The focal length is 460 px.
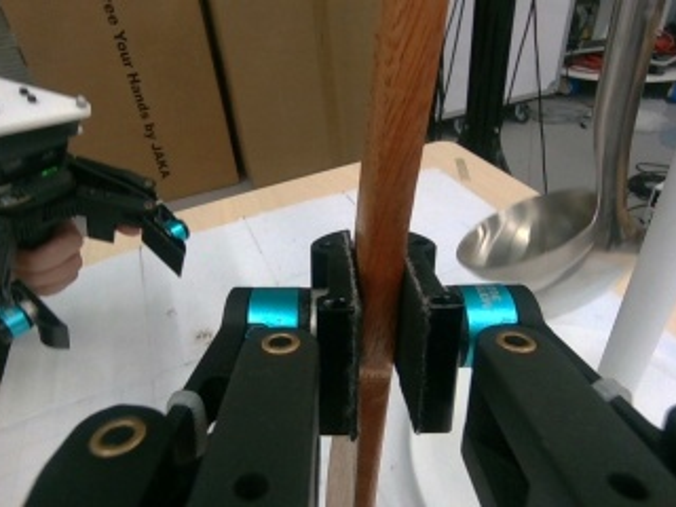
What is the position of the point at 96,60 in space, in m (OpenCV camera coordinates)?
(-0.840, -0.671, 1.552)

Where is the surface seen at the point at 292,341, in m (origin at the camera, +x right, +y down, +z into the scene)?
(-0.007, 0.013, 0.068)

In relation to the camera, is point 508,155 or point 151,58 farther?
point 508,155

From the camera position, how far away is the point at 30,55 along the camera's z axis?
4.815 ft

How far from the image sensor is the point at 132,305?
437 mm

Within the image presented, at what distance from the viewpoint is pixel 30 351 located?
1.308ft

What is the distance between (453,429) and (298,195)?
392 mm

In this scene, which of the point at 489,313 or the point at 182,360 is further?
the point at 182,360

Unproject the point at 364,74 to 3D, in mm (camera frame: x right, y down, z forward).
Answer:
(106, -734, 1888)

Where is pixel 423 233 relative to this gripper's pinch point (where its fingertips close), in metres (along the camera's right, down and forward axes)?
(0.085, -0.028, 0.379)

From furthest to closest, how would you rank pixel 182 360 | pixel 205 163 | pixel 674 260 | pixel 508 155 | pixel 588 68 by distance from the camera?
pixel 588 68 → pixel 508 155 → pixel 205 163 → pixel 182 360 → pixel 674 260

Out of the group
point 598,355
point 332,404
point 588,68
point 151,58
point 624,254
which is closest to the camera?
point 332,404

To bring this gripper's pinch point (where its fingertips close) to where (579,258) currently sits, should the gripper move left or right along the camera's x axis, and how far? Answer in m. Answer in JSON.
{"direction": "right", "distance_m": 0.106}

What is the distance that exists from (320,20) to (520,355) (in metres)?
1.87

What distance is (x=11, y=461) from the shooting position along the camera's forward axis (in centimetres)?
31.3

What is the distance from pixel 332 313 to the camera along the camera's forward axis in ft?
0.25

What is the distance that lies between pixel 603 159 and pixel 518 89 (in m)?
2.37

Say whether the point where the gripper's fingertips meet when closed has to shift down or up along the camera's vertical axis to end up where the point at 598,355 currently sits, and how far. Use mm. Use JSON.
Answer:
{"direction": "down", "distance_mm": 67}

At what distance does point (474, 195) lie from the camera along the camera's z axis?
1.798 ft

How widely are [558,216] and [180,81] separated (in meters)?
1.75

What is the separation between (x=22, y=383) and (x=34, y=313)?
0.638 feet

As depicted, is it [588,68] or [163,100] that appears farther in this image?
[588,68]

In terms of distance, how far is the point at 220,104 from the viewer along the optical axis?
71.58 inches

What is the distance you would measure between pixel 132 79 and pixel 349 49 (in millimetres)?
829

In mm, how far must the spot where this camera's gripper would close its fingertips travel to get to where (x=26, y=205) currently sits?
246

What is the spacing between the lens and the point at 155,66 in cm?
164.4

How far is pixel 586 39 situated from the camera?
2.66 metres
